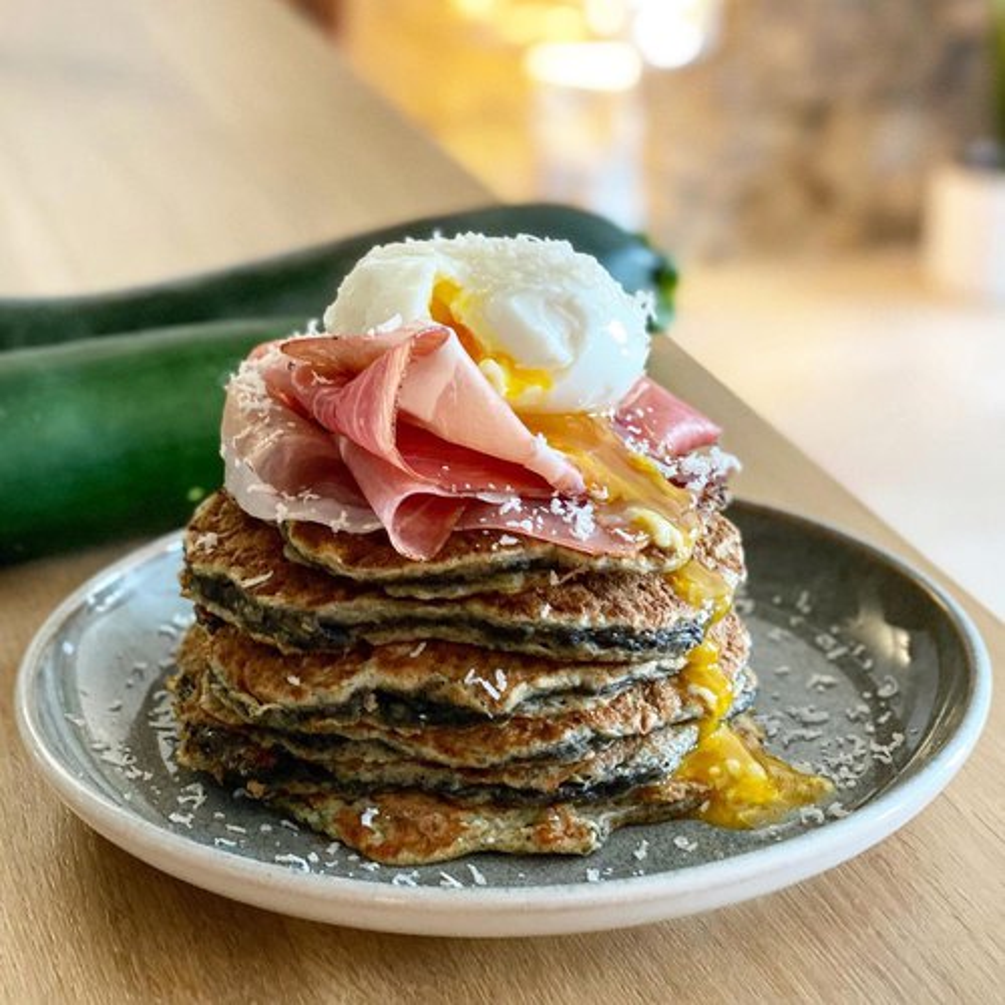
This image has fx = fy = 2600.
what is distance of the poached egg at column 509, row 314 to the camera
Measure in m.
about 0.54 m
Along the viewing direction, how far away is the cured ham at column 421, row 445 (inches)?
about 21 in
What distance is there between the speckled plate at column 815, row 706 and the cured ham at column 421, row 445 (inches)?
about 5 in
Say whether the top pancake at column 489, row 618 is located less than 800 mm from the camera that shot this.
yes
